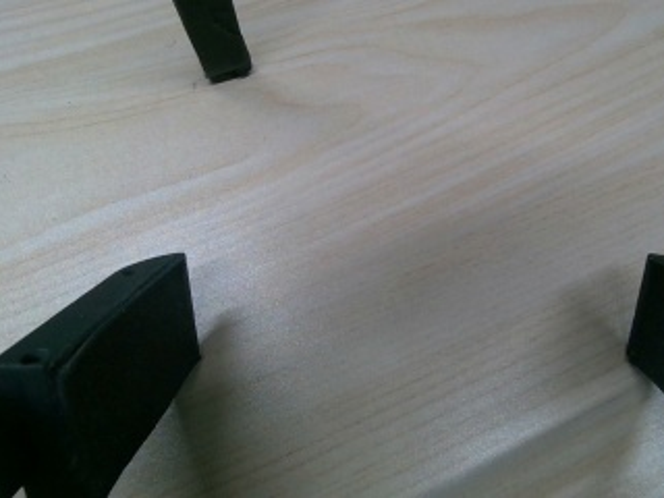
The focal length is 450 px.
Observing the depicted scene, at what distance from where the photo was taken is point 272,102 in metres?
0.136

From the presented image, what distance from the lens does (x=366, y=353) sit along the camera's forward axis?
3.95 inches

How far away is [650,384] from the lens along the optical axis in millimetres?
91

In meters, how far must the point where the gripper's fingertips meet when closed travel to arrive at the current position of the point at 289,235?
0.032

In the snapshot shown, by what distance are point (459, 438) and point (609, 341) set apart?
41 mm

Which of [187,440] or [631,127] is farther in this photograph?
[631,127]

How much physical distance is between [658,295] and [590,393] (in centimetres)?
3.0

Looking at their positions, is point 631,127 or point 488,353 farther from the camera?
point 631,127

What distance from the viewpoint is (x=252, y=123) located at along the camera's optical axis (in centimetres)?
13.2

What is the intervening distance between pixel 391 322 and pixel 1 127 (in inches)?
4.91

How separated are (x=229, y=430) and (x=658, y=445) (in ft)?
0.292

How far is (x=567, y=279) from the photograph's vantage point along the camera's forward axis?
0.343 ft

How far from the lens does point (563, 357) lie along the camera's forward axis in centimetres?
9.6

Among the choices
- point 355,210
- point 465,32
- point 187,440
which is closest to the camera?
point 187,440

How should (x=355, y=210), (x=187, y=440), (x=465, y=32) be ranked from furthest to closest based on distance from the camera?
(x=465, y=32) > (x=355, y=210) > (x=187, y=440)

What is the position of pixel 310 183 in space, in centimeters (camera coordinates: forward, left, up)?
(12.2, 0.6, 1.7)

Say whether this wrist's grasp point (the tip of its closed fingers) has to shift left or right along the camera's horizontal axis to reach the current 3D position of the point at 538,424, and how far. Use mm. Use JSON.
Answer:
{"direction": "right", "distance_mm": 24}

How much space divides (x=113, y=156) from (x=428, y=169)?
0.087 meters

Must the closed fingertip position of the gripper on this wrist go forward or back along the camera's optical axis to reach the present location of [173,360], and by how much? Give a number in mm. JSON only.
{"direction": "back", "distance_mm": 27}

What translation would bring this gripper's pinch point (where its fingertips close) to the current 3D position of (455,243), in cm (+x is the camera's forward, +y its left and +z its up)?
(-0.1, -1.1, 0.9)

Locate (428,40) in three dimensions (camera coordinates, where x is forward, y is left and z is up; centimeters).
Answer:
(14.4, -3.2, 6.8)

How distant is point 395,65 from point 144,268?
0.322ft

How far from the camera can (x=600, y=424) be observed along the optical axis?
0.089 meters

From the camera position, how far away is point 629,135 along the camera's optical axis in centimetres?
12.3

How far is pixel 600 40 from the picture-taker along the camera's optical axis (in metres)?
0.141

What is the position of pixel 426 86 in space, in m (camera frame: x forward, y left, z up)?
(0.135, -0.029, 0.050)
